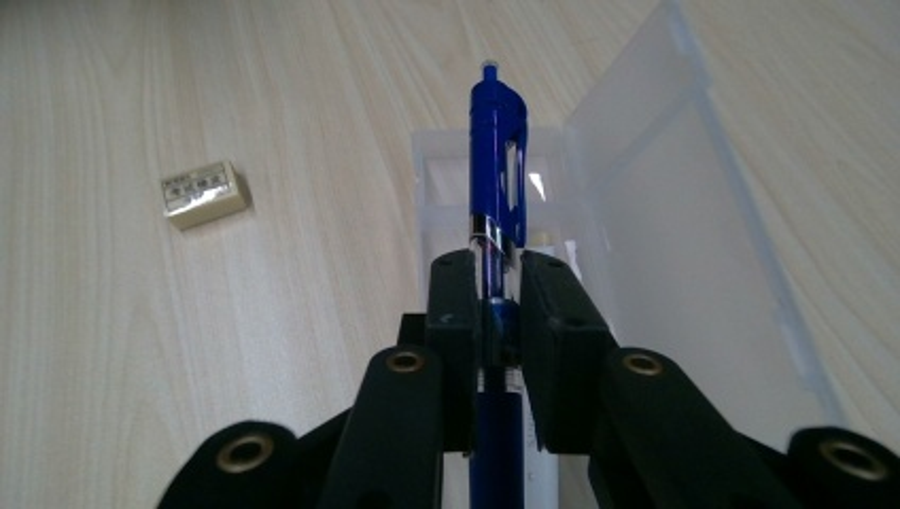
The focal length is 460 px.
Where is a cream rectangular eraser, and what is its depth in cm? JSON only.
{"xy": [204, 194], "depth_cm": 20.4}
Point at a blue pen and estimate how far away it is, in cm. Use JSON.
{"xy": [497, 113], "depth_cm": 10.7}
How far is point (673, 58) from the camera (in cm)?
15.7
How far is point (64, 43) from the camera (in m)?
0.254
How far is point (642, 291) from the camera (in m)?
0.174
